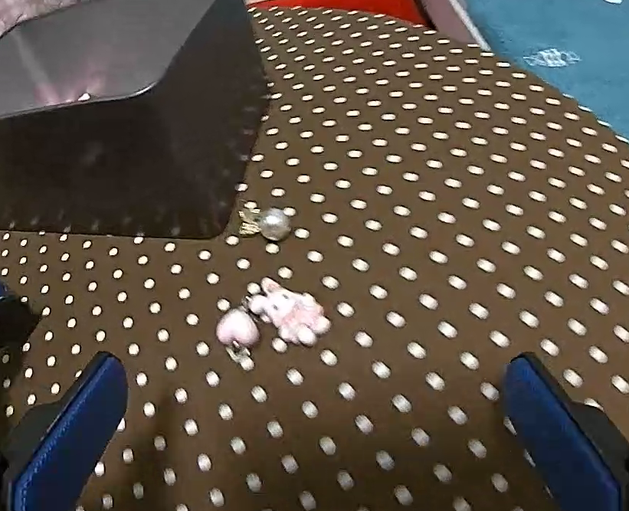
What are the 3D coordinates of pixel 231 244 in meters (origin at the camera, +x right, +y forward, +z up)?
(-0.031, 0.174, 0.004)

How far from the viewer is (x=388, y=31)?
24.2cm

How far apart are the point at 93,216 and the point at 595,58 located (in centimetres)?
78.3

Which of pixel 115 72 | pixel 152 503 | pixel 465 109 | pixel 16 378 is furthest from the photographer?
pixel 115 72

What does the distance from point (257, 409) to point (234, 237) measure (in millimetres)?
68

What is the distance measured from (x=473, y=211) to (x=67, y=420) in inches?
5.62

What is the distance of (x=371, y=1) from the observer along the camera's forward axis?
3.461 ft

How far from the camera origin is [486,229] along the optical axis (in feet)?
0.519

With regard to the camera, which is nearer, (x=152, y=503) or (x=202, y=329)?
(x=152, y=503)

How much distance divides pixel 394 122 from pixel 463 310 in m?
0.094

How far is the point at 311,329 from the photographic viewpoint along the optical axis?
144 millimetres

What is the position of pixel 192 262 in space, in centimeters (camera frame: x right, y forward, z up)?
(-4.5, 17.2, -0.3)

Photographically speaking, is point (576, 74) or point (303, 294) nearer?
point (303, 294)

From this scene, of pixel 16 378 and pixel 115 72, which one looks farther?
pixel 115 72

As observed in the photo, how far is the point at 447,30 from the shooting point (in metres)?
0.935

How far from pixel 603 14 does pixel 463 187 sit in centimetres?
86.6

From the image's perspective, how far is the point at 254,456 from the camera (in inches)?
5.03

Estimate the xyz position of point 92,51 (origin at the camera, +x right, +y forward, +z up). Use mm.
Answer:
(-118, 214, 106)

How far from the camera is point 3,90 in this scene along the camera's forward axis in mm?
202

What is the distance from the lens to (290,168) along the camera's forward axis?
0.191 meters

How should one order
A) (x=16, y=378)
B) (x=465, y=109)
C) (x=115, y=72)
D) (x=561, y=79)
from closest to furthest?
(x=16, y=378)
(x=465, y=109)
(x=115, y=72)
(x=561, y=79)

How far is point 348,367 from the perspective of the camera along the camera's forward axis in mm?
139

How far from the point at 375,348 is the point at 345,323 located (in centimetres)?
1.3
